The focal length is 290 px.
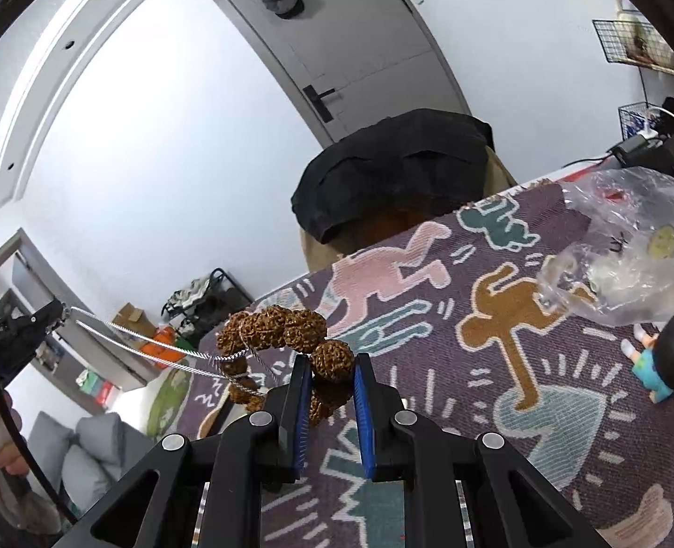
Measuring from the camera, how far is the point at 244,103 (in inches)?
53.57

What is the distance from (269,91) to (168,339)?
2143mm

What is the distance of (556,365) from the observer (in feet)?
0.692

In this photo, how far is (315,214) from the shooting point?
635mm

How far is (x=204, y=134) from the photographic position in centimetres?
143.8

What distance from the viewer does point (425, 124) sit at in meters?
0.559

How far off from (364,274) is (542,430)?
0.347m

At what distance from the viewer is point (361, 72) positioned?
128.7cm

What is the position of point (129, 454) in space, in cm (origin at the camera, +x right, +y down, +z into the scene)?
(-112.8, 96.2, 102.3)

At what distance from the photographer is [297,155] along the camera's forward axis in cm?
156.2

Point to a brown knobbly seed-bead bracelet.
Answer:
(278,330)

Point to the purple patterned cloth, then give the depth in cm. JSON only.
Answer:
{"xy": [536, 389], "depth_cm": 20.9}

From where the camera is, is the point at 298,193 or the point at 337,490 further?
the point at 298,193

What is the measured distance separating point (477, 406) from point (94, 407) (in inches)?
157.31

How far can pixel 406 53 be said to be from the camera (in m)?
1.215

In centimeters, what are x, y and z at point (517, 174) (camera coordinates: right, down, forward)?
(95.3, -53.7, 124.9)

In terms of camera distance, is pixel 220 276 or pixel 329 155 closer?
pixel 329 155

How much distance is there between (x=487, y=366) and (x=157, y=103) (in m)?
1.968

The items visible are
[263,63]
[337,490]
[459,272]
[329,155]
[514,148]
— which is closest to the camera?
[337,490]

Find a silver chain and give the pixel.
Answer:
(151, 340)
